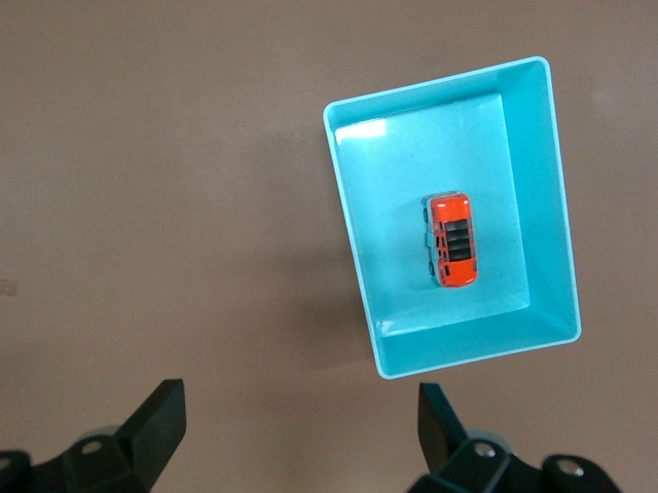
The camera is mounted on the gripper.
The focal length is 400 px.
Prompt: How broad is the blue box in centimeters?
Response: 25.9

Prompt: What depth does the camera see the blue box at in centimeters?
Response: 52.1

